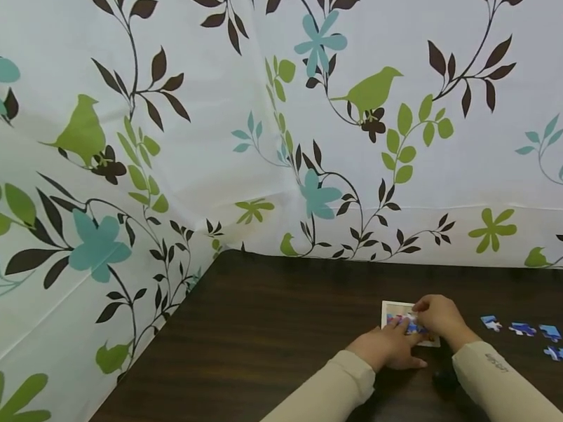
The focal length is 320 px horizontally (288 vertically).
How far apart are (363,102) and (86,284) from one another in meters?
0.50

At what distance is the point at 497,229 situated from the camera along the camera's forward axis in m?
0.62

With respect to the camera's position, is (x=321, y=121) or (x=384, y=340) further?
(x=321, y=121)

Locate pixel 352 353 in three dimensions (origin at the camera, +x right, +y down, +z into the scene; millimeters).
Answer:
(100, 225, 449)

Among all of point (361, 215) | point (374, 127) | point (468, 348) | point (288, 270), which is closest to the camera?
point (468, 348)

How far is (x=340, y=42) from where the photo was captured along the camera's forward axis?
1.544ft

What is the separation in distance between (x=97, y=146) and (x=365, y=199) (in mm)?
428

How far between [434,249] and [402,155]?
0.917 ft

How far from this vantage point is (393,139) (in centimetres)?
53.3

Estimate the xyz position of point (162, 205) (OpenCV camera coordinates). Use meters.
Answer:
(-0.192, -0.010, 0.568)

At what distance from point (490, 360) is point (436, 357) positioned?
167mm

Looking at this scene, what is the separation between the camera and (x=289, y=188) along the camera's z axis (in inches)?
28.93

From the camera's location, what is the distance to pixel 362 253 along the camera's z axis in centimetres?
73.6

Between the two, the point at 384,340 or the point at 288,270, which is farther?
the point at 288,270

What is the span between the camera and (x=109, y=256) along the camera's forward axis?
0.52 m

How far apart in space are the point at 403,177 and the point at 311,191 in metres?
0.18

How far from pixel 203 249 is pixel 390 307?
0.47 metres

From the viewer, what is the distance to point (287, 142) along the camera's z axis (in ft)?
1.97

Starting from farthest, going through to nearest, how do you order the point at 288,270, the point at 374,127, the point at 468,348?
the point at 288,270
the point at 374,127
the point at 468,348

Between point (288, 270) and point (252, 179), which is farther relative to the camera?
point (288, 270)

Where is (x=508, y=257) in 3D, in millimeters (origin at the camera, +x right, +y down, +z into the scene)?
(517, 120, 662)

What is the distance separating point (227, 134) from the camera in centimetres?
60.6

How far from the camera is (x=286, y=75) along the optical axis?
20.39 inches
